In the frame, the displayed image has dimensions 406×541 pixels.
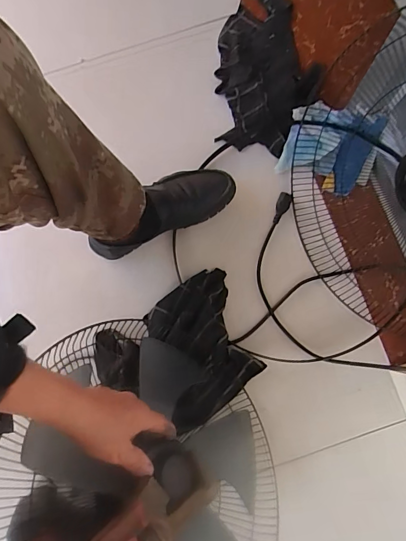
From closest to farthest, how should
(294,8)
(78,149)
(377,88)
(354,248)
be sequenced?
(78,149) < (377,88) < (354,248) < (294,8)

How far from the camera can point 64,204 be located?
0.365 m

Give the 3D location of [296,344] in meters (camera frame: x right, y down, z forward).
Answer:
(0.156, 0.124, 0.636)

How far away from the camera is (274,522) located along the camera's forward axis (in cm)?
54.4

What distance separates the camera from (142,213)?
1.772 ft

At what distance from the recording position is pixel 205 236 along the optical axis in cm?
66.0

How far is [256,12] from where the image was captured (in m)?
0.763

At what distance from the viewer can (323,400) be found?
627 mm

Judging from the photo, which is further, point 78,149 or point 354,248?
point 354,248

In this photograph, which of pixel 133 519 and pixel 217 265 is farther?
pixel 217 265

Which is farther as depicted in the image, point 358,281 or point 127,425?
point 358,281

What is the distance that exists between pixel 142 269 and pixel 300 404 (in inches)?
13.70

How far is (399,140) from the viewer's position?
2.204ft

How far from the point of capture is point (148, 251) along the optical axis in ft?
2.203

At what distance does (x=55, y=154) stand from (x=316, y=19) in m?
0.689

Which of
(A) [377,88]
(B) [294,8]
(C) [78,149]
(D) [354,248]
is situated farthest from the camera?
(B) [294,8]

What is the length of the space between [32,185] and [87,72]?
1.963 feet

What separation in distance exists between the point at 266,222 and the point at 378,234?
199 mm

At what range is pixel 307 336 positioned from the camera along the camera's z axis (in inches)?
25.17

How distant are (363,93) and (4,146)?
565mm

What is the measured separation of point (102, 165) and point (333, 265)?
1.422 ft

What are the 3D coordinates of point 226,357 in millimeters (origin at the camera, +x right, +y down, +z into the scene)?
(39, 142, 621)

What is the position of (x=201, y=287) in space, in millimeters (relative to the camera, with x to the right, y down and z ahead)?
(-3, 28, 633)
